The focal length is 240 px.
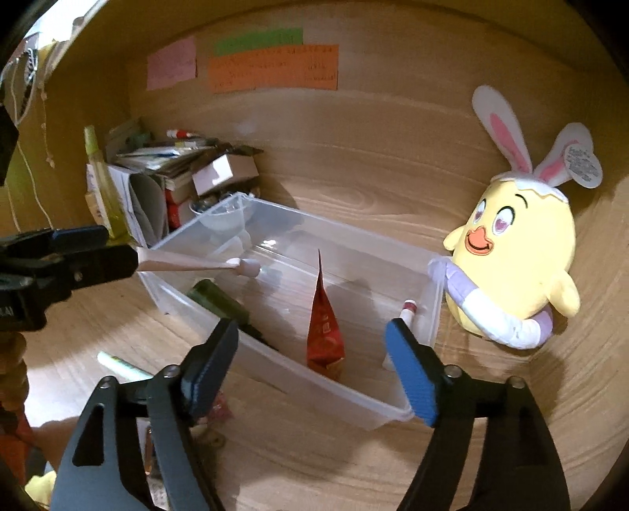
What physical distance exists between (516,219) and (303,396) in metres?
0.233

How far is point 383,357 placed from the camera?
21.3cm

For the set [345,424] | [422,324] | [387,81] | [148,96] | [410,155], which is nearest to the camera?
[345,424]

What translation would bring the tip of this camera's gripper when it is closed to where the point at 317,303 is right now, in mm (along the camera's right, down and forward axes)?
(5, -2, 64)

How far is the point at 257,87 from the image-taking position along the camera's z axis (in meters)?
0.278

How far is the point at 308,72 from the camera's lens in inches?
9.67

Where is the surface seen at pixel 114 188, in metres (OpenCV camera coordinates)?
(-0.317, -0.118, 0.286)

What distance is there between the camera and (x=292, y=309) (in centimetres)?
25.7

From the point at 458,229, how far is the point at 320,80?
0.269 metres

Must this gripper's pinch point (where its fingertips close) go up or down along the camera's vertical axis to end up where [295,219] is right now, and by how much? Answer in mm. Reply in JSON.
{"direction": "up", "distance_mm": 84}

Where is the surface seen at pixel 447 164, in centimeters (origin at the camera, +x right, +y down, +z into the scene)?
(17.4, -12.2, 25.4)

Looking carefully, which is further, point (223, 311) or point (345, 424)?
point (223, 311)

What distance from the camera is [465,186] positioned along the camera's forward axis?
259 mm

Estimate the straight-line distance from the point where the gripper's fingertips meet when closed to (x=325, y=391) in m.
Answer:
0.042

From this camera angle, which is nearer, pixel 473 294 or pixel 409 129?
pixel 473 294

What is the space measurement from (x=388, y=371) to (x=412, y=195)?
0.224m

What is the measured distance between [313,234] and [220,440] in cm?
23.1

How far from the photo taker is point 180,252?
0.779 feet

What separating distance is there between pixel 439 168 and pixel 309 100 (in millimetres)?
190

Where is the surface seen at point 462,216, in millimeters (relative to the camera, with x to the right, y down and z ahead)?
(211, -62, 284)

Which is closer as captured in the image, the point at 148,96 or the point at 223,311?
the point at 223,311

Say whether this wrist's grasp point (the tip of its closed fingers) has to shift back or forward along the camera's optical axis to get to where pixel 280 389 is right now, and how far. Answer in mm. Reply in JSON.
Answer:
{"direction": "forward", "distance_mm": 58}

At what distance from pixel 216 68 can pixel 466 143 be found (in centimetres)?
37.5

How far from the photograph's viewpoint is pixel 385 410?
0.111m

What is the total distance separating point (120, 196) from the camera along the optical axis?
287 millimetres

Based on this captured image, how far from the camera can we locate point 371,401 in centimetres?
11.5

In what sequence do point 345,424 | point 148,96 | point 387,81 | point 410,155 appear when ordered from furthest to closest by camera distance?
point 148,96, point 410,155, point 387,81, point 345,424
